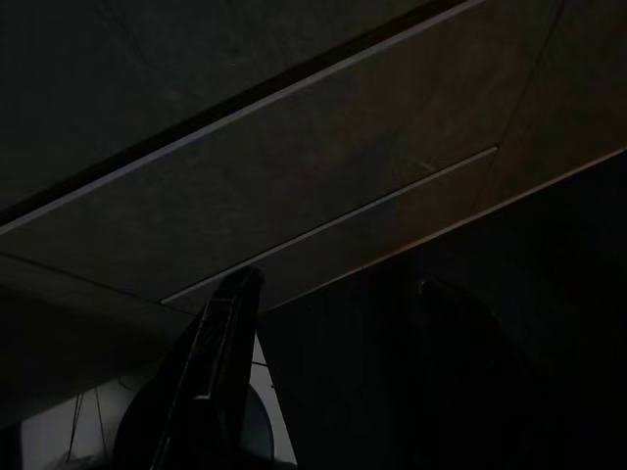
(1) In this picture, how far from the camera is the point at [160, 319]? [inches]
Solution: 22.3 inches
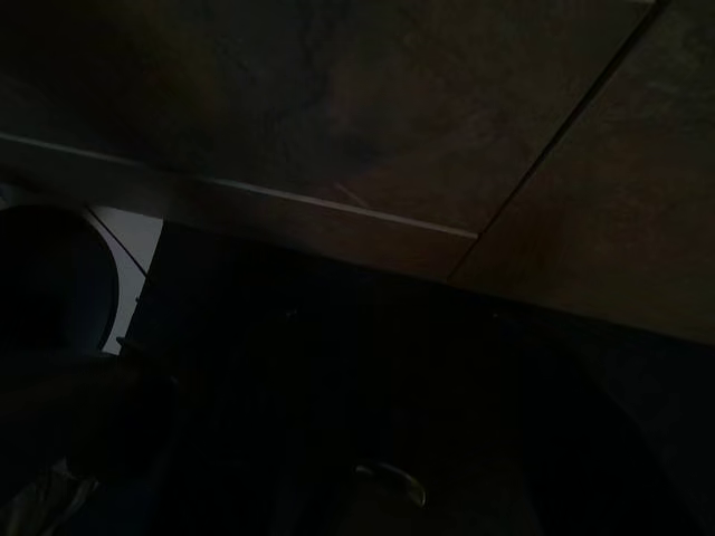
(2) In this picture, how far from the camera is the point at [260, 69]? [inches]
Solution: 8.0 inches
